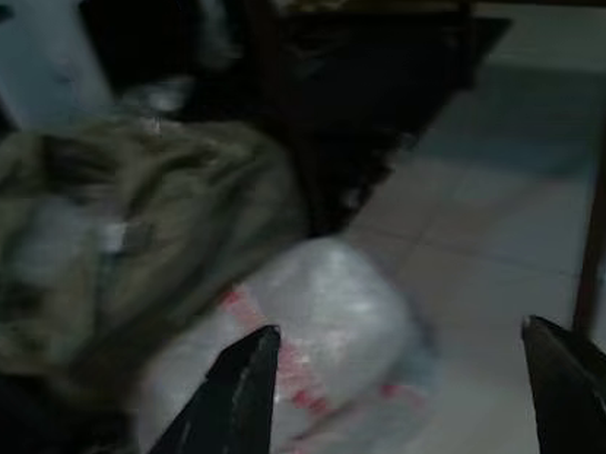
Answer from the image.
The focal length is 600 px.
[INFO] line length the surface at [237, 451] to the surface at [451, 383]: 964mm
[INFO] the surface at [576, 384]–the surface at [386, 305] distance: 752mm
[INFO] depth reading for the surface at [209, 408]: 82mm
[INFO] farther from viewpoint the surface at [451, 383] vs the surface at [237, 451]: The surface at [451, 383]
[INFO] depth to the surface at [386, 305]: 826mm
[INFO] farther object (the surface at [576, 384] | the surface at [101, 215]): The surface at [101, 215]
